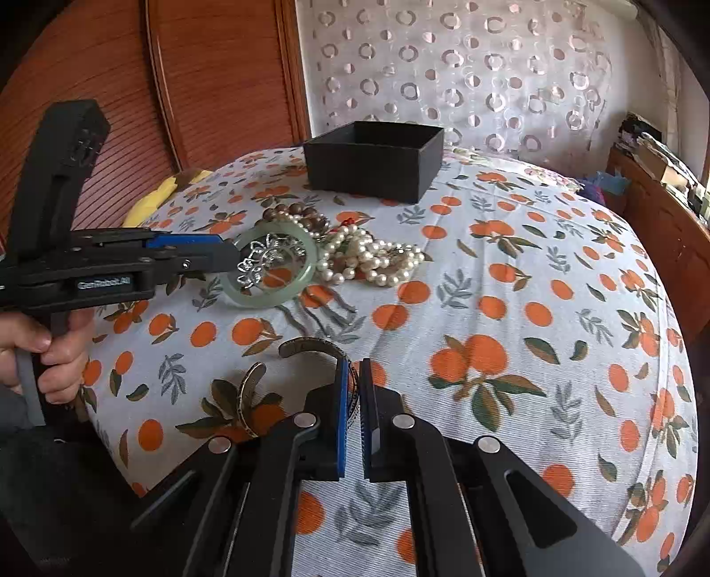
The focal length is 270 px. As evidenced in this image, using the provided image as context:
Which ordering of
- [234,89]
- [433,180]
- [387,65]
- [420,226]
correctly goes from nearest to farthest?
[420,226]
[433,180]
[234,89]
[387,65]

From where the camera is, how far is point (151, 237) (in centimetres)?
15.6

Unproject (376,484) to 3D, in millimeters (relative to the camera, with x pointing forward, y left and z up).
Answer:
(98, -10, -80)

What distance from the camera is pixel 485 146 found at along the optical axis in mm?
1661

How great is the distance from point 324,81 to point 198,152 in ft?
5.354

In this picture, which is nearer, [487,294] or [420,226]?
[487,294]

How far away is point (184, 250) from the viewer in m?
0.135

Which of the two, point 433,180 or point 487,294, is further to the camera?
point 433,180

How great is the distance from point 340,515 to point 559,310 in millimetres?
181

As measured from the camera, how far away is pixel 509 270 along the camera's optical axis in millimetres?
181

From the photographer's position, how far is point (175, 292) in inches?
7.65

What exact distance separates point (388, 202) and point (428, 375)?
0.185 metres

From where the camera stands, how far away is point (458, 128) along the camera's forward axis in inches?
65.50

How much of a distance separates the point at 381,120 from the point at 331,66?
65.2cm

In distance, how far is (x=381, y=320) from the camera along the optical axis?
16.0 cm

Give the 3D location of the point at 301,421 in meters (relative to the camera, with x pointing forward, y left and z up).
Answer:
(0.076, 0.016, -0.037)

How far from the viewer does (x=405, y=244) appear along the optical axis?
0.649 ft
